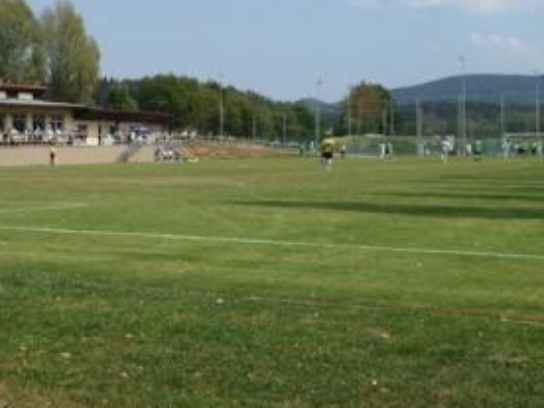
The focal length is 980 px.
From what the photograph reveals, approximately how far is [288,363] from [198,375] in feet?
2.04

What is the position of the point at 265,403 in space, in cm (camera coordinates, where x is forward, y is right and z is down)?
(535, -4, 107)

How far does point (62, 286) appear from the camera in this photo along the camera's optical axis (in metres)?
9.13

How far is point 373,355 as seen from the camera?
6424 millimetres

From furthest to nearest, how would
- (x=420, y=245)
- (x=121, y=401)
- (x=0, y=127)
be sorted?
(x=0, y=127)
(x=420, y=245)
(x=121, y=401)

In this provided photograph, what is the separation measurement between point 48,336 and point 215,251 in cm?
704

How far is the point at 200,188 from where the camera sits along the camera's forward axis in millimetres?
30676

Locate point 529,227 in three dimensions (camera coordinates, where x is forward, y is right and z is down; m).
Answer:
(17.73, 4.47, 0.40)

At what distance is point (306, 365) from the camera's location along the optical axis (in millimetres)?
6124

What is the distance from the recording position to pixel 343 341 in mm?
6830

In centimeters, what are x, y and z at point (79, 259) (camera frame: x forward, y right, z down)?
(1275, -254, 73)

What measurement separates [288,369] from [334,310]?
226cm

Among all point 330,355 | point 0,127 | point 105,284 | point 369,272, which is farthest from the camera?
point 0,127

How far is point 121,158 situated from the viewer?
78.6 metres

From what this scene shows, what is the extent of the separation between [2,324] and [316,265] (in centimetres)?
579

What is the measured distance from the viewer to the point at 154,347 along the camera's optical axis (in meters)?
6.51

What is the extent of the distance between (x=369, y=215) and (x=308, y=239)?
467 cm

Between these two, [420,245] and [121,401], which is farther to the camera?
[420,245]

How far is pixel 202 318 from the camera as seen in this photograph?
24.9 ft

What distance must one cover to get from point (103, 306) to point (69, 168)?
49.3 metres

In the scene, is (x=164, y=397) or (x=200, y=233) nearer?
(x=164, y=397)

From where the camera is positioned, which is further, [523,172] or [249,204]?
[523,172]

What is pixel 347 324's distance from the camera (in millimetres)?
7502
